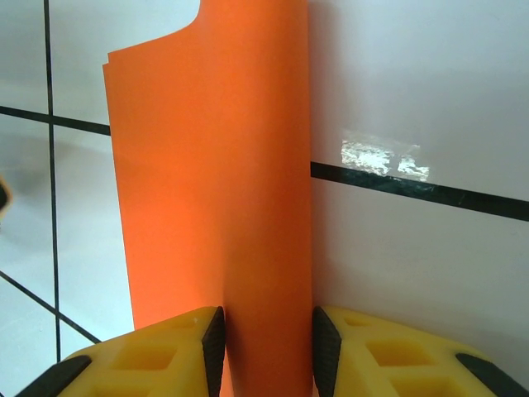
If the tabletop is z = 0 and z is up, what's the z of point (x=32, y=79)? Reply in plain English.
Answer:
It's 0.000 meters up.
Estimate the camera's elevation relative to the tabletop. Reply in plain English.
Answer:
The camera is at 0.081 meters.
